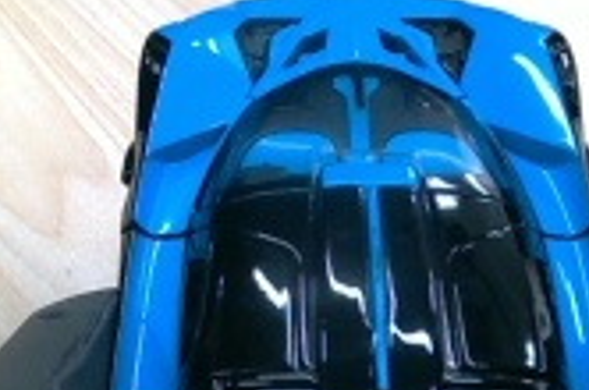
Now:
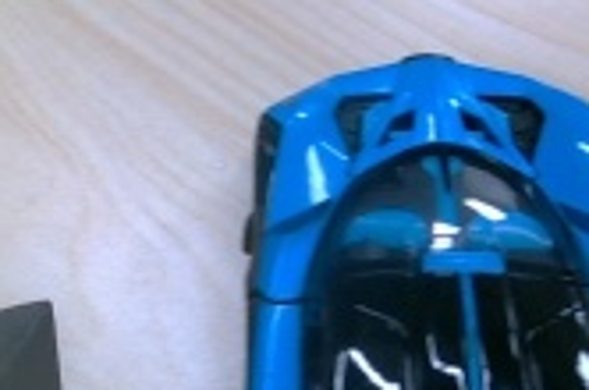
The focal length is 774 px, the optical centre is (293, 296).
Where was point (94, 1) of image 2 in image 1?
hidden
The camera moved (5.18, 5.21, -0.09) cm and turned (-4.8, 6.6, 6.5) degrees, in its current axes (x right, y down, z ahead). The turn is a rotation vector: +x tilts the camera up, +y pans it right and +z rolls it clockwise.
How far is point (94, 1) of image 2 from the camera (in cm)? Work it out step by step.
Same point in image 1: hidden, so can't triangulate
Depth by eye ≈ 19.5 cm
